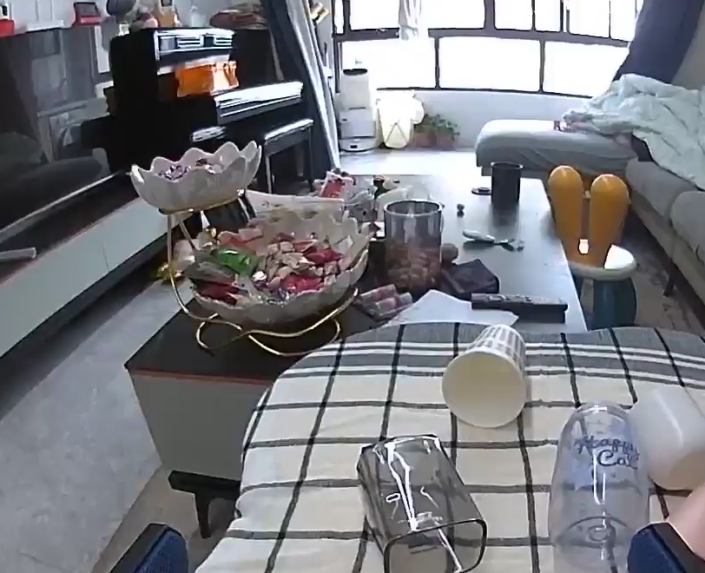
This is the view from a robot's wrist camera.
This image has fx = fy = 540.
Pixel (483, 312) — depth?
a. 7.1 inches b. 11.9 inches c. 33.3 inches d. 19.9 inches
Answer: c. 33.3 inches
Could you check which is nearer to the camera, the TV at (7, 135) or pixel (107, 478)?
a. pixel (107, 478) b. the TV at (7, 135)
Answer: a. pixel (107, 478)
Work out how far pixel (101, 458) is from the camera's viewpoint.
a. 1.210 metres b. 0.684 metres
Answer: a. 1.210 metres
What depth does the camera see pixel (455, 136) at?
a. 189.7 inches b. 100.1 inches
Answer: a. 189.7 inches
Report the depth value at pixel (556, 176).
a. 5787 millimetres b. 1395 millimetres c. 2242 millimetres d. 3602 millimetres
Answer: b. 1395 millimetres
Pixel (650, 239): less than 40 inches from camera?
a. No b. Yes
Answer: a. No
